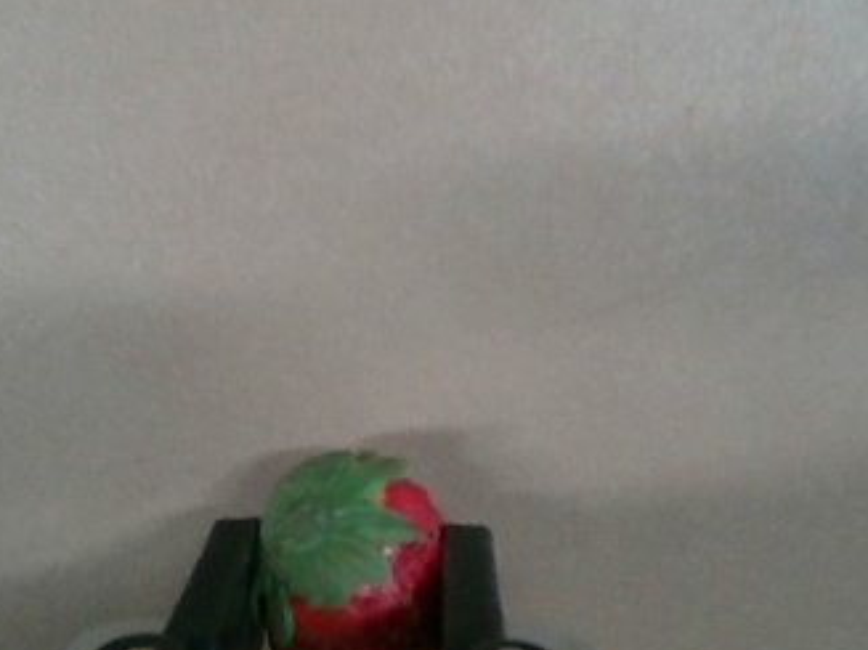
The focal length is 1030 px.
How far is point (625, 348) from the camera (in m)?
0.171
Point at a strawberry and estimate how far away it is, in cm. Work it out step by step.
Position in the image: (349, 529)
Endpoints: (262, 563), (439, 568)
Span in pixels = sqrt((439 - 262)^2 + (568 - 563)^2) = 177 px
True span ≈ 2.5 cm
Depth = focal length * true span / span in pixels = 1030 * 2.5 / 177 = 14.5 cm
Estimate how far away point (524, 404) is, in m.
0.170
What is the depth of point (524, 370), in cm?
17.0
